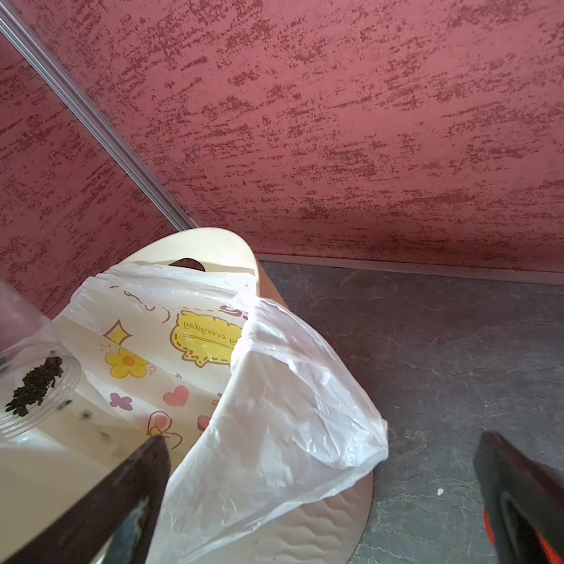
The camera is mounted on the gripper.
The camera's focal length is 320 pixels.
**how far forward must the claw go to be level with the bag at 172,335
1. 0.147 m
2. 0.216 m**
2

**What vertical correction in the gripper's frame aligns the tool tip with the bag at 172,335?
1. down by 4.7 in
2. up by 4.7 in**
1

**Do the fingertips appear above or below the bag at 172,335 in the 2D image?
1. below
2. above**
1

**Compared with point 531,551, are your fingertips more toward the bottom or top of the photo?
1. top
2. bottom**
1

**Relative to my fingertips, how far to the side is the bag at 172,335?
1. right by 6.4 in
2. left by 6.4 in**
2

